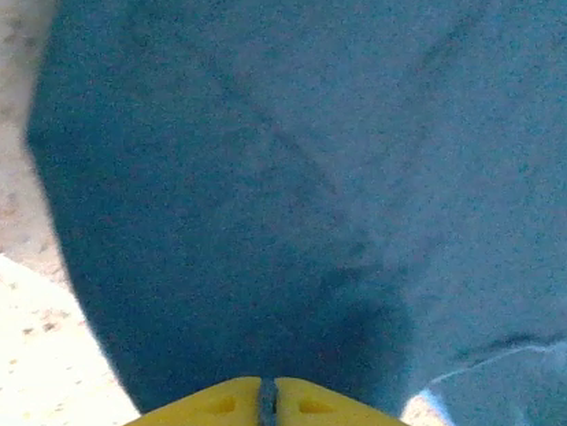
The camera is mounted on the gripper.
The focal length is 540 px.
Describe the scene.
A large piece of blue fabric, possibly a garment, fills most of the view, with soft wrinkles and a fold near the bottom right. It lies over a pale, speckled surface that shows at the left. Two yellow gripper fingers are visible at the bottom edge.

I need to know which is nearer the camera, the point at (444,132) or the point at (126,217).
The point at (126,217)

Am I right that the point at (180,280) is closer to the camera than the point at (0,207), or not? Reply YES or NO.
NO

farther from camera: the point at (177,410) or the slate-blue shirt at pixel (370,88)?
The slate-blue shirt at pixel (370,88)

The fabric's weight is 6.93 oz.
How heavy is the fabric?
6.93 oz

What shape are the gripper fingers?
Tapered, with rounded tops

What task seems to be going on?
The gripper seems to be handling or folding a piece of cloth.

